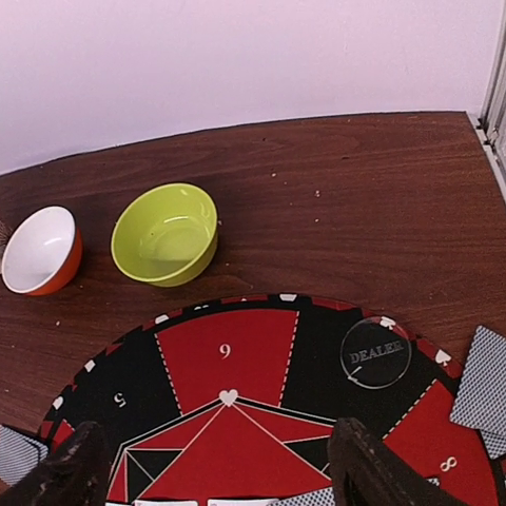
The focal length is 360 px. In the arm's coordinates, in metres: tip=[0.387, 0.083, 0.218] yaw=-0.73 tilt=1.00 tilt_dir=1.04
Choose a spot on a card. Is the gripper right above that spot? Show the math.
Card: pixel (485, 405)
Spot straight below the gripper: (292, 445)
Gap right in the picture ≈ 0.165 m
Gap up in the picture ≈ 0.001 m
Picture right, in the arm's axes = (cos(yaw), sin(yaw)) = (cos(-0.73), sin(-0.73)) = (0.745, -0.667)
Picture up, in the arm's axes = (-sin(yaw), cos(yaw)) = (0.667, 0.745)
Move = gap right * picture right + gap up * picture up = 0.165 * (0.745, -0.667) + 0.001 * (0.667, 0.745) = (0.124, -0.109) m
Goal = tip + move = (0.387, 0.083) + (0.124, -0.109) = (0.511, -0.026) m
Length of the move = sqrt(0.124^2 + (-0.109)^2) = 0.165 m
Lined up (within 0.02 m)? 0.165 >= 0.02, so no
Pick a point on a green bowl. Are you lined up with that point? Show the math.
Green bowl: pixel (163, 237)
Spot straight below the gripper: (292, 445)
Gap right in the picture ≈ -0.117 m
Gap up in the picture ≈ 0.219 m
Picture right, in the arm's axes = (cos(yaw), sin(yaw)) = (cos(-0.73), sin(-0.73)) = (0.745, -0.667)
Picture up, in the arm's axes = (-sin(yaw), cos(yaw)) = (0.667, 0.745)
Move = gap right * picture right + gap up * picture up = -0.117 * (0.745, -0.667) + 0.219 * (0.667, 0.745) = (0.059, 0.241) m
Goal = tip + move = (0.387, 0.083) + (0.059, 0.241) = (0.446, 0.324) m
Length of the move = sqrt(0.059^2 + 0.241^2) = 0.248 m
Lined up (within 0.02 m)? 0.248 >= 0.02, so no
